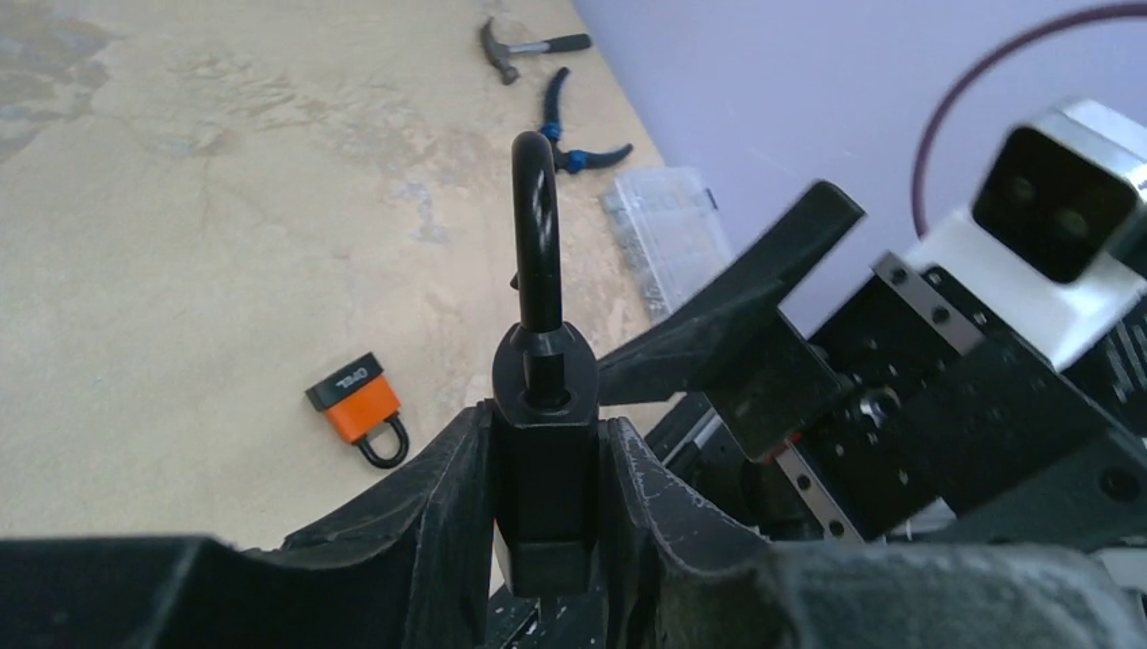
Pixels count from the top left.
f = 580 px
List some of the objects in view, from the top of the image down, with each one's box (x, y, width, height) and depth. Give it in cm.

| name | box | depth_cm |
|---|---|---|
| hammer | [479, 18, 113, 67] | 56.0 |
| blue and black pliers | [538, 68, 95, 106] | 57.2 |
| clear plastic box | [601, 168, 131, 155] | 60.0 |
| orange and black padlock | [306, 353, 104, 116] | 36.0 |

